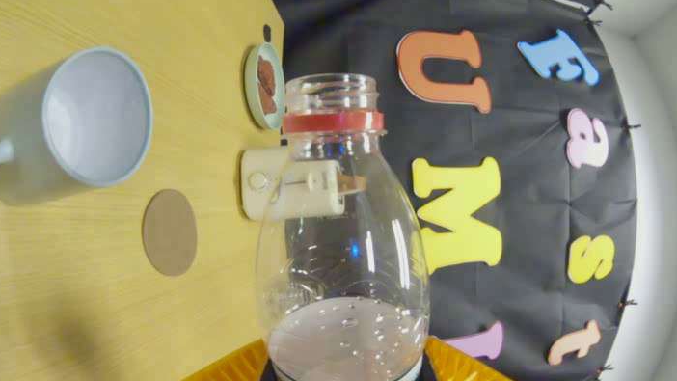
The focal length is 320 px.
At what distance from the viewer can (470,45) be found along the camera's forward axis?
0.895m

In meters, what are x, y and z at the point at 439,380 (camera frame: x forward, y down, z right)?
(0.089, 0.077, 0.036)

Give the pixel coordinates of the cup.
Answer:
(82, 122)

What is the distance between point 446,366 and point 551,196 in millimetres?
1041

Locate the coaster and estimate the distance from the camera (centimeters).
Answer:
[170, 231], 32.1 centimeters

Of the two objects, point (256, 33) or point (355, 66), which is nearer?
point (256, 33)

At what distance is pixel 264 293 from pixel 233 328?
41.2cm

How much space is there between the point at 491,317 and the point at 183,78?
41.91 inches

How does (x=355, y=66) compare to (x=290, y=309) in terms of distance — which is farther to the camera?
(x=355, y=66)

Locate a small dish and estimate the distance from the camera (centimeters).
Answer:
[265, 86], 61.6 centimeters

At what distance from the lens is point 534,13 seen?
0.903 metres

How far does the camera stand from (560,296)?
2.869 feet

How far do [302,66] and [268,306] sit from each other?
901mm

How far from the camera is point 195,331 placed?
325 millimetres

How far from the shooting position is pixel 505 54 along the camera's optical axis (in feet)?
2.966

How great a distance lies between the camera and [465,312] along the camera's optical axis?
0.849m

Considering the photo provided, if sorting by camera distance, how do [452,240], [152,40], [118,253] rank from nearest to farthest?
[118,253], [152,40], [452,240]

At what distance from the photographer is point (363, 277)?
0.289 ft

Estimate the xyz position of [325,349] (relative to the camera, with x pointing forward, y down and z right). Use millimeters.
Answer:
(87, 56, -4)

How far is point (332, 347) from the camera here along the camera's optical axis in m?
0.086
